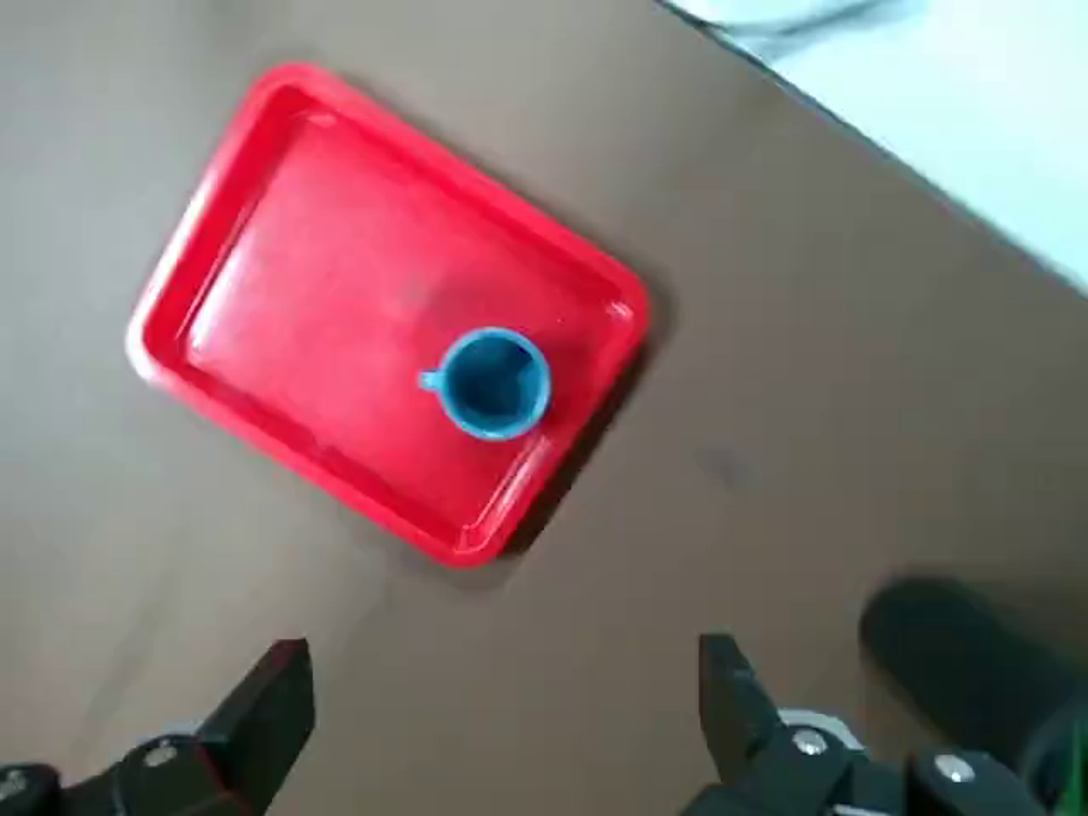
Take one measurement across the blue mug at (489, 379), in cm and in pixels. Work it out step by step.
True size ~ 7.9 cm
Opposite edges: (454, 342), (534, 426)
Size in pixels = sqrt((534 - 454)**2 + (426 - 342)**2) = 116 px
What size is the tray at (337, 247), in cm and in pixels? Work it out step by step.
True size ~ 33.3 cm
Opposite edges: (193, 198), (575, 436)
Size in pixels = sqrt((575 - 193)**2 + (436 - 198)**2) = 450 px
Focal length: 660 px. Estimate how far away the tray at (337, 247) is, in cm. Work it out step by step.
Depth = focal length * true size / size in pixels = 660 * 33.3 / 450 = 48.8 cm
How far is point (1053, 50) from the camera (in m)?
0.474
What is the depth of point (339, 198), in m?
0.506
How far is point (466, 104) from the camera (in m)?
0.495
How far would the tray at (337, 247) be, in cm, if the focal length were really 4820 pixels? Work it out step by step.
Depth = focal length * true size / size in pixels = 4820 * 33.3 / 450 = 356.7 cm
